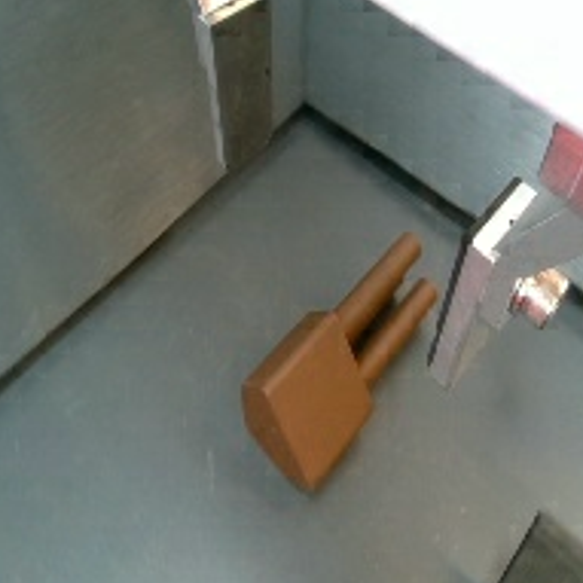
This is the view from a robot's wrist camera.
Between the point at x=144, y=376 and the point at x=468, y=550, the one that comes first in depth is the point at x=468, y=550.
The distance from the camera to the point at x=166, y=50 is 10.5 inches.
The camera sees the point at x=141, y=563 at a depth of 7.3 inches.
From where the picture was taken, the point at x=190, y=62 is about 10.8 inches away.
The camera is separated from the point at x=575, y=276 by 9.8 inches.
